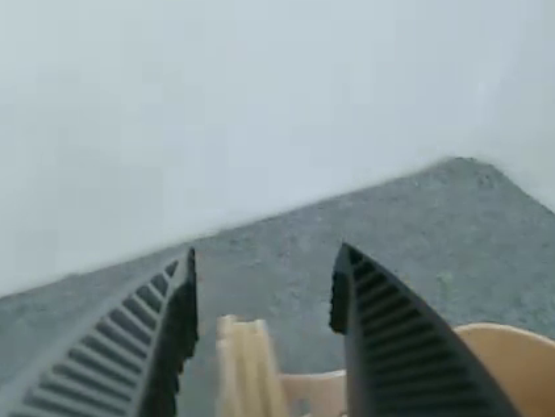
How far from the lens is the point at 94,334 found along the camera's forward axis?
9.8 cm

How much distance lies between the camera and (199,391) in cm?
41.8

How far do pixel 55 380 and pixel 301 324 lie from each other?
1.320 ft

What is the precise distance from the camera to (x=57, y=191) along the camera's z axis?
427mm

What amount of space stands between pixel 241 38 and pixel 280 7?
0.130 feet

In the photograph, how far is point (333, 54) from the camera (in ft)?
1.67

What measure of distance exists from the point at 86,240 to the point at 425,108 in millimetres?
377

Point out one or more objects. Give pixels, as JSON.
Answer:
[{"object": "upright chopsticks", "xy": [247, 396]}]

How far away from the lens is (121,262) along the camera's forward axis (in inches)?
19.73

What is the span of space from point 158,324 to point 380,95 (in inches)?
20.04

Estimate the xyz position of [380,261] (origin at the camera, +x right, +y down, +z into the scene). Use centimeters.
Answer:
(9.4, 4.8, 55.6)

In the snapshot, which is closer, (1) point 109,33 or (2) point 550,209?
(1) point 109,33

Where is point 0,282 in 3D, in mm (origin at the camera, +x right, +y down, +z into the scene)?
(-209, 56, 444)

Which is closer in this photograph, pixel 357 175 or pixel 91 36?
pixel 91 36

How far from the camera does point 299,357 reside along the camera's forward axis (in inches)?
17.96

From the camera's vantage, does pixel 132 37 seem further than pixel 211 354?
No

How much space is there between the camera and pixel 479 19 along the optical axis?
23.66 inches

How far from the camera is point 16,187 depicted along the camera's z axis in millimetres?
406
